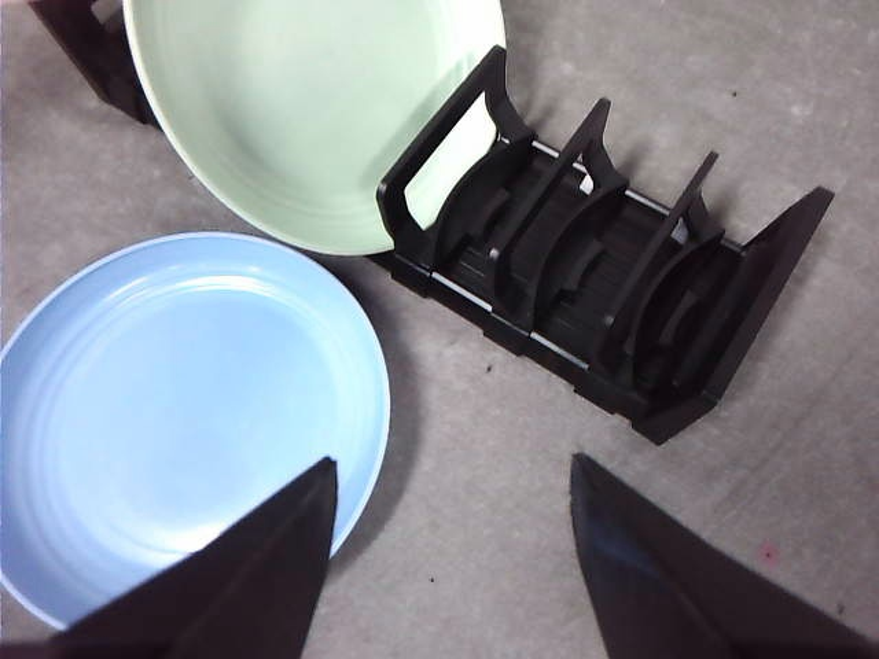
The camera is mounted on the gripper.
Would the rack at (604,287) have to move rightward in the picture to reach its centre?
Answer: no
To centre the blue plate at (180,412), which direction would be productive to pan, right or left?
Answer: left
